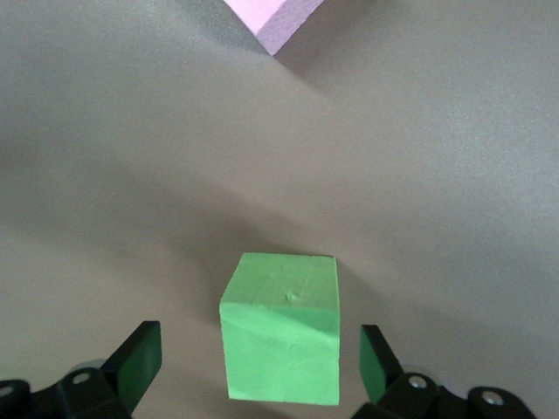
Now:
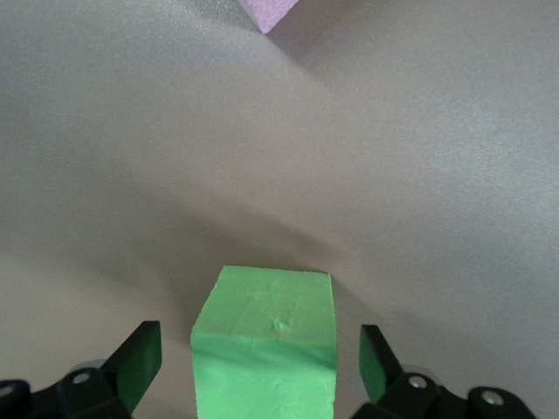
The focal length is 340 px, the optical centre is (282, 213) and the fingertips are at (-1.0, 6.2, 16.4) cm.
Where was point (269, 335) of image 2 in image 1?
[283, 304]
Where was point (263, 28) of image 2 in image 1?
[270, 51]
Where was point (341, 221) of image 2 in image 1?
[343, 211]
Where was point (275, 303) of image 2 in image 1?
[288, 280]
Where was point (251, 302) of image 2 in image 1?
[268, 280]
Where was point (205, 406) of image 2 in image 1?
[232, 365]
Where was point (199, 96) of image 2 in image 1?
[219, 109]
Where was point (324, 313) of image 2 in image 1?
[329, 287]
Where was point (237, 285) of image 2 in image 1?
[255, 267]
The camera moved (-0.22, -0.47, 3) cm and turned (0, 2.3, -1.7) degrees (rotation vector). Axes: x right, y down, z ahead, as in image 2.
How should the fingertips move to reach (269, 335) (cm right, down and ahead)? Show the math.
Same point in image 1: (283, 304)
Lens distortion: small
With the camera's turn undone = (283, 304) rotated by (0, -2.3, 1.7) degrees = (267, 304)
Shift in y = 304 - 335 = -31 px
Pixels from centre = 304 - 213 = 91 px
Depth = (focal length × move down - pixels from centre × move ahead) / shift = (340 × (-0.47) - 91 × 3) / (-31) = (-159.8 - 273) / (-31) = -432.8 / (-31) = 14.0 cm
Right of the camera = (x - centre x) × depth / focal length = (269 - 282) × 14.0 / 340 = -0.5 cm
Down from the camera = (y - centre y) × depth / focal length = (335 - 213) × 14.0 / 340 = 5.0 cm
Offset = (right, down, depth) - fingertips = (-0.5, 5.0, 14.0) - (-1.0, 6.2, 16.4) = (0.5, -1.2, -2.4) cm
If I closed now, would that point be between the fingertips? maybe
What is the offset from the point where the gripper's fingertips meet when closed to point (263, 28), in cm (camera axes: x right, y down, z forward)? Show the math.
Same point in image 1: (270, 51)
Lens distortion: small
With the camera's turn undone = (270, 51) rotated by (0, -2.3, 1.7) degrees = (261, 50)
Shift in y = 50 - 28 = 22 px
Pixels from centre = 50 - 213 = -163 px
Depth = (focal length × move down - pixels from centre × move ahead) / shift = (340 × (-0.47) - (-163) × 3) / 22 = (-159.8 - (-489)) / 22 = 329.2 / 22 = 15.0 cm
Right of the camera = (x - centre x) × depth / focal length = (263 - 282) × 15.0 / 340 = -0.8 cm
Down from the camera = (y - centre y) × depth / focal length = (28 - 213) × 15.0 / 340 = -8.2 cm
Offset = (right, down, depth) - fingertips = (-0.8, -8.2, 15.0) - (-1.0, 6.2, 16.4) = (0.2, -14.4, -1.4) cm
If I closed now, would that point be between the fingertips? no
